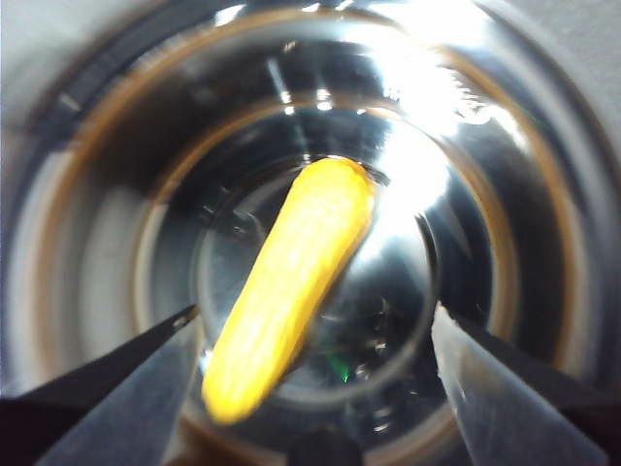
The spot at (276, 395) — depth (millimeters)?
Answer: Roughly 214 millimeters.
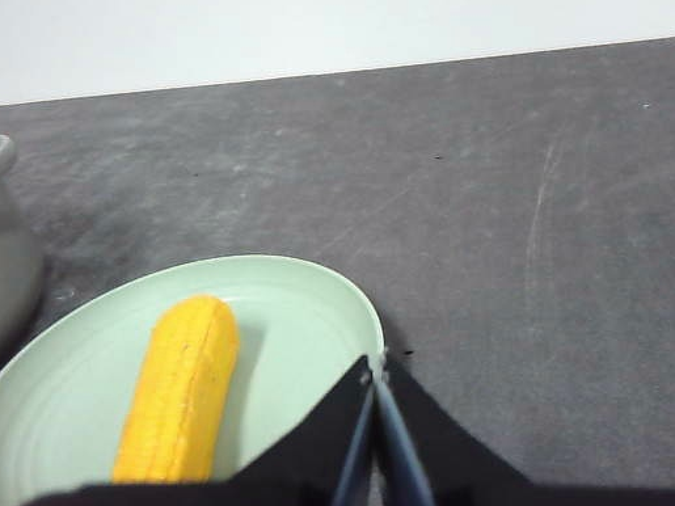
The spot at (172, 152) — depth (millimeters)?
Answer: Roughly 614 millimeters.
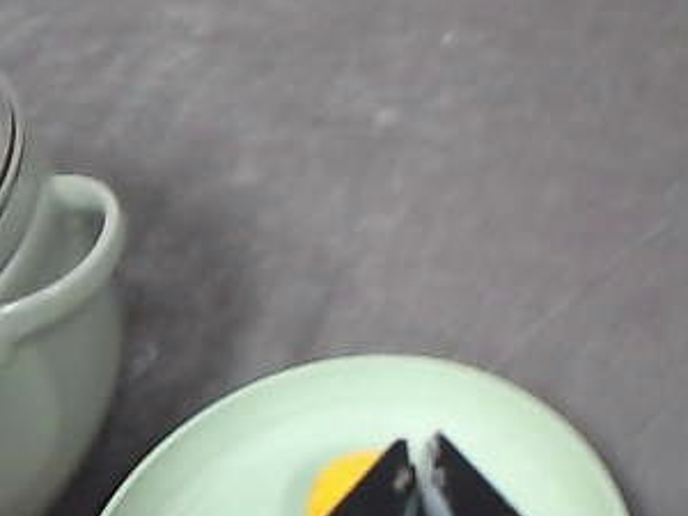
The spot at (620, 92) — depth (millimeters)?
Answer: Roughly 570 millimeters.
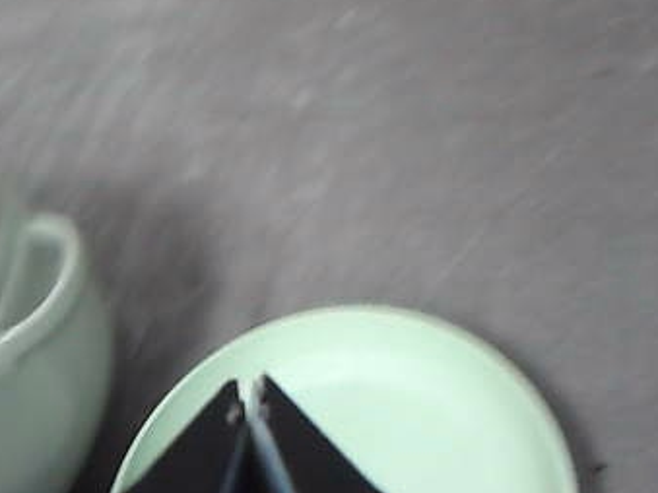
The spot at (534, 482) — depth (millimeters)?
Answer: Roughly 359 millimeters.
